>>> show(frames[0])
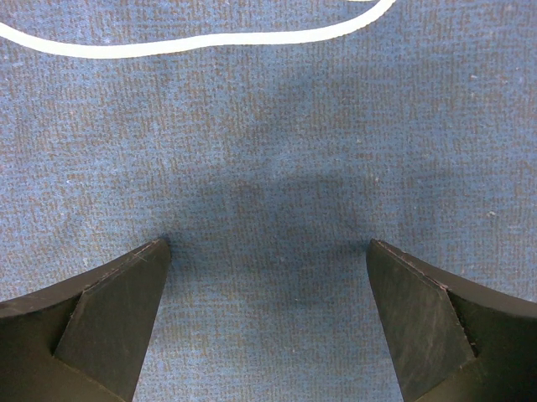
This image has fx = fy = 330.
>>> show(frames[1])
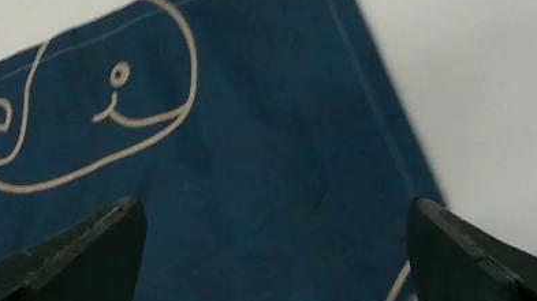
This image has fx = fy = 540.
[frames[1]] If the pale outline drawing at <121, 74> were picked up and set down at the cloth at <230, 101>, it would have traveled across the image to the right.
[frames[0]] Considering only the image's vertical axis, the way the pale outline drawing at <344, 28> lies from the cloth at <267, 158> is up.
